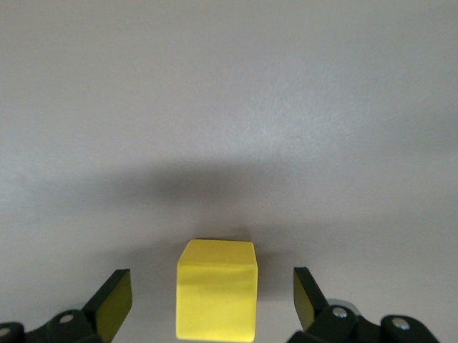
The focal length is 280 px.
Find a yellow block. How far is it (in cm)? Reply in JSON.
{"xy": [215, 289], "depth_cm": 16.3}
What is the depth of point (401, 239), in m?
0.207
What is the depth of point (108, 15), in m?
0.203
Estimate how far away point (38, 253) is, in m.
0.217
